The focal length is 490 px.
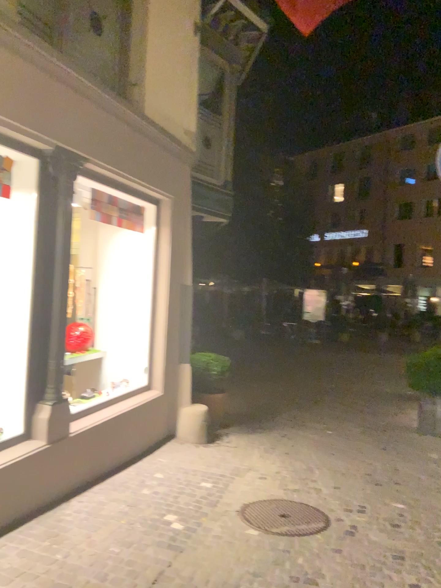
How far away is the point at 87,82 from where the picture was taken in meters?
3.84

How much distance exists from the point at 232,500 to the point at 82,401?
1.55m

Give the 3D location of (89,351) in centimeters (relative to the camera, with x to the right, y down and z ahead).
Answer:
(-109, 54, 411)

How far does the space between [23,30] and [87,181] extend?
3.96ft

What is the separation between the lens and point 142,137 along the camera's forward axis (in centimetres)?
471

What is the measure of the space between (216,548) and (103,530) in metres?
0.81

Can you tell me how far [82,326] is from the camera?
4.01m

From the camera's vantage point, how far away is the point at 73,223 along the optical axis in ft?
12.9

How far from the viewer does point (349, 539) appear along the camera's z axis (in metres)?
3.54

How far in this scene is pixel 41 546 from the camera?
3156 millimetres

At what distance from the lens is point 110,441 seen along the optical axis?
4.47m

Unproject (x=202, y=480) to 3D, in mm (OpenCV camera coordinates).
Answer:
(-165, 1821, 4629)

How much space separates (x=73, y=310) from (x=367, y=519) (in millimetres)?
2894

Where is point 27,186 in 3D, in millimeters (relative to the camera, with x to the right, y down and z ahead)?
(-1509, -798, 3844)

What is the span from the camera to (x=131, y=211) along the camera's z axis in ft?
16.3

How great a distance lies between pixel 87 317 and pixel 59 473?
48.5 inches

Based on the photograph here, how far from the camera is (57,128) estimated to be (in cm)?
353
